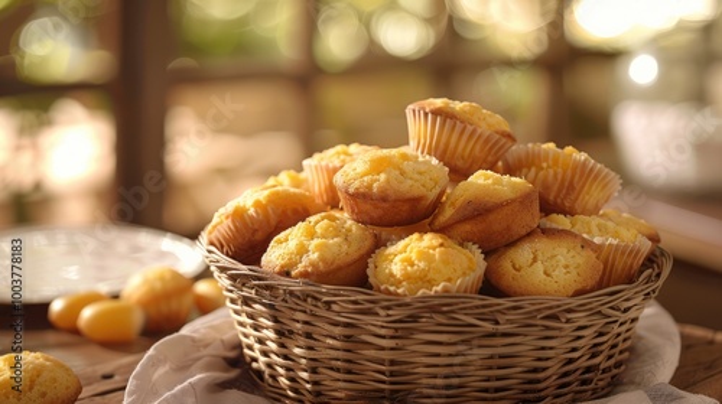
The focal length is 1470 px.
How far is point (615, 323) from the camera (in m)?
0.805
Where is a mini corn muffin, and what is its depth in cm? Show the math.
Pixel: (562, 178)
Edge pixels: (504, 155), (611, 196)
Span in the image = sqrt((611 - 504)**2 + (196 - 155)**2) = 115 px
Real span ~ 6.6 cm
Depth = focal length * real span / span in the image = 1470 * 6.6 / 115 = 84.4 cm
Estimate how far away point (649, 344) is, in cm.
90.2
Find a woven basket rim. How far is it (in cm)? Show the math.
Pixel: (366, 292)
Edge pixels: (210, 266), (660, 283)
Span in the image = sqrt((660 - 210)**2 + (283 - 266)**2) = 450 px
Real span ~ 25.0 cm
Depth = focal length * real span / span in the image = 1470 * 25.0 / 450 = 81.7 cm
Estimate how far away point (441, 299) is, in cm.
74.7
